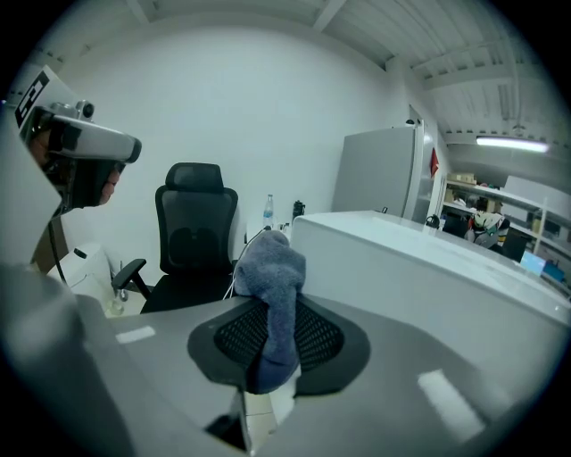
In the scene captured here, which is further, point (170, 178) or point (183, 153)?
point (183, 153)

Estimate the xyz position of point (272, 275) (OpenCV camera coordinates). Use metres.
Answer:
(-0.008, 0.033, 0.090)

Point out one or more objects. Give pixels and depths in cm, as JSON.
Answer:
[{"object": "cloth", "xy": [271, 273], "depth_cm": 9.0}]

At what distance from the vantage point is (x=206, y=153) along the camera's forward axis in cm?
74.2

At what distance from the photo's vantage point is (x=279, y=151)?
2.822 feet

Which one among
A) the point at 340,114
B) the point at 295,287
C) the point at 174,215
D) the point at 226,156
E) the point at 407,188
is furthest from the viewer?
the point at 340,114

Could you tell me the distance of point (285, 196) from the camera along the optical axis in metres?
0.971

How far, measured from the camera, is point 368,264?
0.076m

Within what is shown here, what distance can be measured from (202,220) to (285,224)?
581mm

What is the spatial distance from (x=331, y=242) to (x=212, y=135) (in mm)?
1001

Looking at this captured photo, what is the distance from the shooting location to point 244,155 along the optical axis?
2.666ft

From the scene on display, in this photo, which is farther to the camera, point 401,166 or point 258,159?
point 258,159

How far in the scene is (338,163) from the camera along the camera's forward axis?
99.5 cm

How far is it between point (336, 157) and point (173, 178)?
3.806 ft

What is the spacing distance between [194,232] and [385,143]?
1255 mm

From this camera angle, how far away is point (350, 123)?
91.2 centimetres

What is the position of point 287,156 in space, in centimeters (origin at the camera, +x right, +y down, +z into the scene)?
(2.1, -49.4, 88.4)

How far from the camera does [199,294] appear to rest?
626 mm
